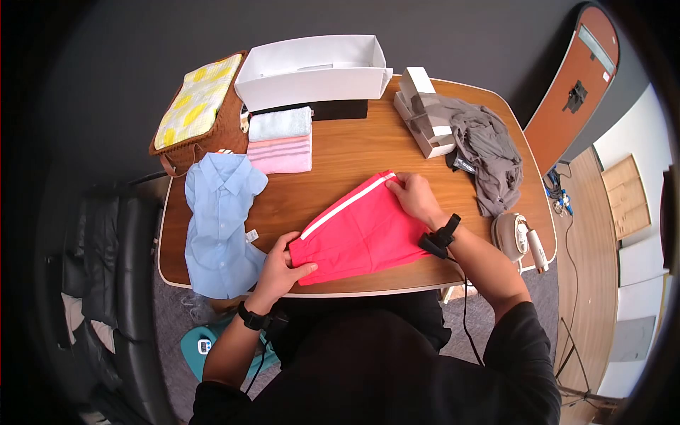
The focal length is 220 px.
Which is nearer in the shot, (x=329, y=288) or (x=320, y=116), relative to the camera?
(x=329, y=288)

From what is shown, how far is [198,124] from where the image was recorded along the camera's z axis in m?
0.387

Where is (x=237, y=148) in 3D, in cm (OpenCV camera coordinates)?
(-29.8, -19.1, 51.5)

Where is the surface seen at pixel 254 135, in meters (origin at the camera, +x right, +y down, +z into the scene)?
(-0.258, -0.234, 0.535)

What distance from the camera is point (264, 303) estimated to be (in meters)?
0.365

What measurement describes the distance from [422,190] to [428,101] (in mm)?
273

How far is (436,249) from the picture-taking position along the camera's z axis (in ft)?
1.409

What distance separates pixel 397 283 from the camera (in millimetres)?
479

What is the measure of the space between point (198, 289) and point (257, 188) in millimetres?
307

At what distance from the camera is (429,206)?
0.408 meters

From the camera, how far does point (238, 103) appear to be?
18.05 inches

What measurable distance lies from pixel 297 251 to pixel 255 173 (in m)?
0.222

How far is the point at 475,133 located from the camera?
0.496 metres

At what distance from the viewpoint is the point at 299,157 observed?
527 millimetres

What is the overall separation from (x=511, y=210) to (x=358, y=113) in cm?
53.0

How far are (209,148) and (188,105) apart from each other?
6.51 inches

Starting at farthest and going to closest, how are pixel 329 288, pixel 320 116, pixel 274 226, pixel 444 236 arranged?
pixel 320 116
pixel 274 226
pixel 329 288
pixel 444 236

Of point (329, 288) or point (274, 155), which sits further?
point (274, 155)

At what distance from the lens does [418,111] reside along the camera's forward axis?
51.8 cm

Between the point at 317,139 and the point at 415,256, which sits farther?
the point at 317,139

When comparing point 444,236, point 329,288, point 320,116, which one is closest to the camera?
point 444,236

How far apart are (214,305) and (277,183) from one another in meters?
0.840

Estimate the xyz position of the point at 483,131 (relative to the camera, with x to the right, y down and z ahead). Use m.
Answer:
(0.392, -0.252, 0.496)
